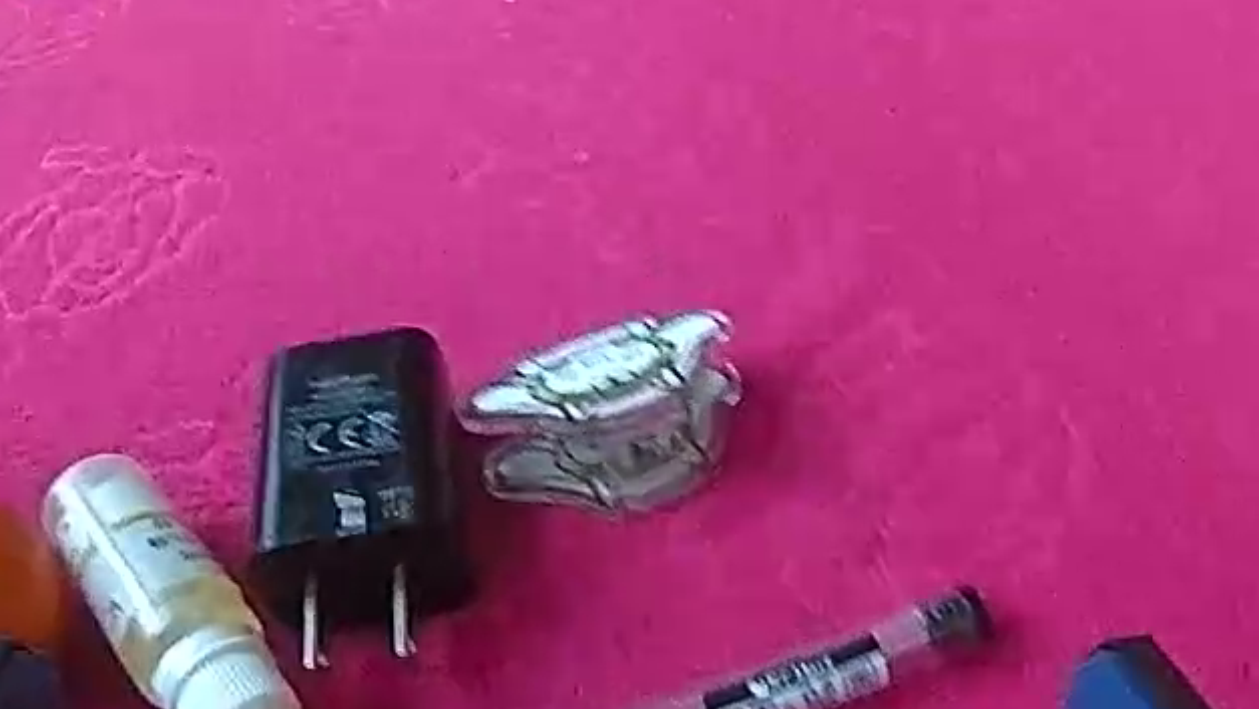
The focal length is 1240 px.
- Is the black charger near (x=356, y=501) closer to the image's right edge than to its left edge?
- No.
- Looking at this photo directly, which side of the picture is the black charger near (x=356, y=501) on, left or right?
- Left.
